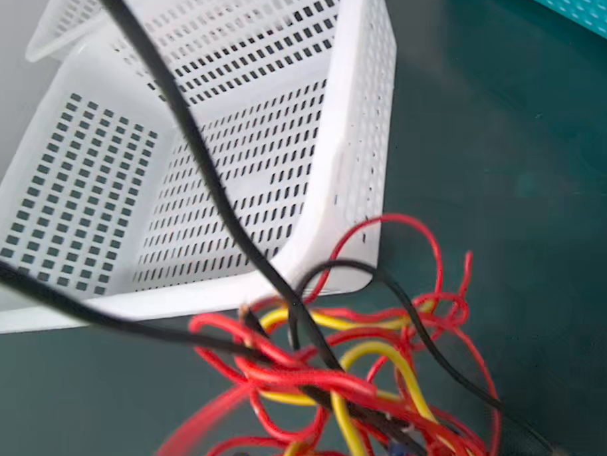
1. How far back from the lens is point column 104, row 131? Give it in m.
0.473 meters
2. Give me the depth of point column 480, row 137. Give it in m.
0.271 meters
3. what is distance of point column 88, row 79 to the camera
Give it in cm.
47.0 centimeters
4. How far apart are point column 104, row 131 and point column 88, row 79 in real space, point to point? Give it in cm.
4.6 centimeters
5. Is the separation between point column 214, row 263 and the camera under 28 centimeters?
no
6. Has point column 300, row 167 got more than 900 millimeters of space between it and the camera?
no
